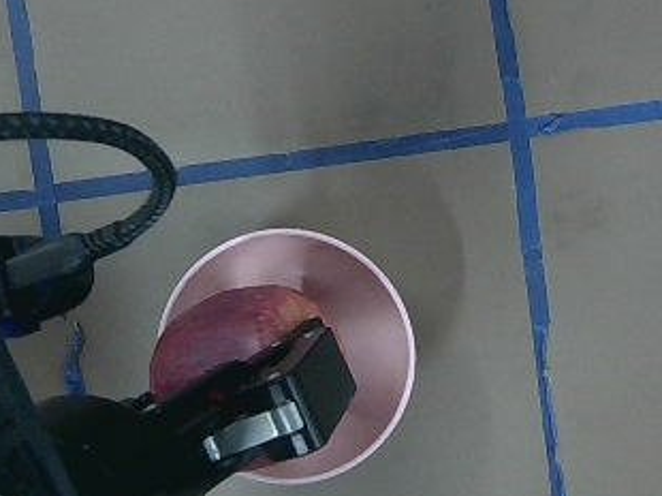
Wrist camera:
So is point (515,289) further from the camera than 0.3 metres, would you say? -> yes
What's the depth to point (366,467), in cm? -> Close to 53.2 centimetres.
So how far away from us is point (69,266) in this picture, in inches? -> Somewhere near 12.7 inches.
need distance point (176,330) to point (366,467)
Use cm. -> Estimated: 15.5 centimetres.
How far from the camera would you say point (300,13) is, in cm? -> About 49.5 centimetres from the camera.
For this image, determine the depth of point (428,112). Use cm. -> That's 49.7 centimetres.
